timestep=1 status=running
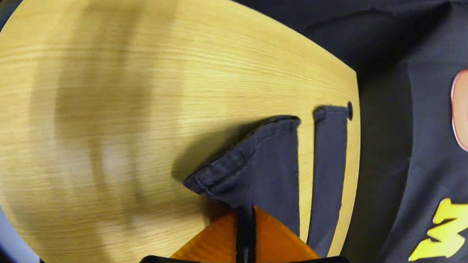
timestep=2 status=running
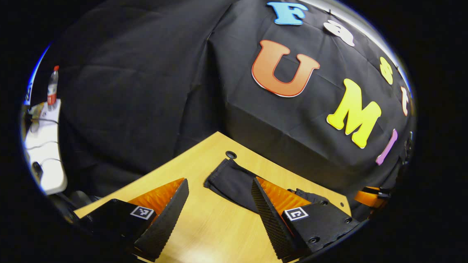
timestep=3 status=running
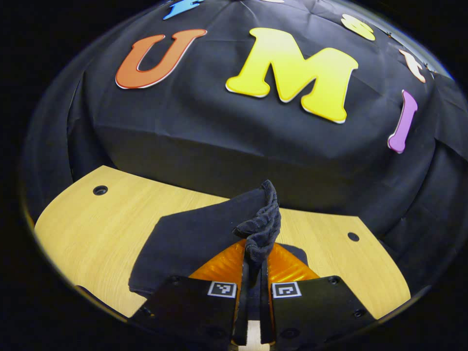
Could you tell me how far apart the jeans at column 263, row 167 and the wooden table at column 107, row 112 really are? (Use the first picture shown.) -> My estimate is 0.167m.
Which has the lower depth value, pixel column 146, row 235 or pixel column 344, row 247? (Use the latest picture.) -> Pixel column 146, row 235 is nearer.
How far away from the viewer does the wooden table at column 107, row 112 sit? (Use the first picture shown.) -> 0.116m or so.
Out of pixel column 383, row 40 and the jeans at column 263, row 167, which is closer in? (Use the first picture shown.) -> Looks like the jeans at column 263, row 167.
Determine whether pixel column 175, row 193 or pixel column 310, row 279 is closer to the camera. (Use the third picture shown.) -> Pixel column 310, row 279 is nearer the lens.
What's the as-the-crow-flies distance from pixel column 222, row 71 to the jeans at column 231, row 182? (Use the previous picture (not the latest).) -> approx 0.580m
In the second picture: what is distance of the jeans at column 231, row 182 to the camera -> Around 0.395m.
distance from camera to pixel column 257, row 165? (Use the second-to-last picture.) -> 0.599m or so.
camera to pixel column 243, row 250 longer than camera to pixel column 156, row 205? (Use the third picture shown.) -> No.
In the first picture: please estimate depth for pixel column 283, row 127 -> I'd say 0.235m.
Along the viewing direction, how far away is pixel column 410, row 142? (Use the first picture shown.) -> 0.445m or so.
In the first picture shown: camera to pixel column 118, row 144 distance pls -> Roughly 0.121m.
